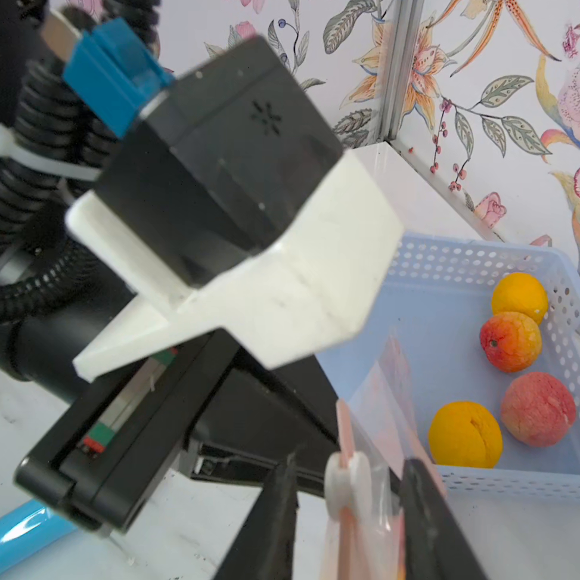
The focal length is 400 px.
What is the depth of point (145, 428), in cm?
10.5
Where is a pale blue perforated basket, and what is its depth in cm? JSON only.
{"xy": [433, 304], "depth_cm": 51.7}
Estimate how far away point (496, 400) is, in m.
0.440
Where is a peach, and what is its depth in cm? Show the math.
Pixel: (508, 334)
Opposite edges: (485, 353), (538, 327)
Apparent size = √((538 - 485)² + (353 - 327)²) = 59 px
Real size ≈ 6.2 cm
Distance = focal length × real size / apparent size = 400 × 6.2 / 59 = 42.0 cm
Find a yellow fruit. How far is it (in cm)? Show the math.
Pixel: (464, 435)
Opposite edges: (429, 431), (501, 436)
Apparent size = √((501 - 429)² + (436 - 431)²) = 72 px
Real size ≈ 6.4 cm
Distance = focal length × real size / apparent size = 400 × 6.4 / 72 = 35.6 cm
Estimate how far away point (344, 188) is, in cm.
7.2
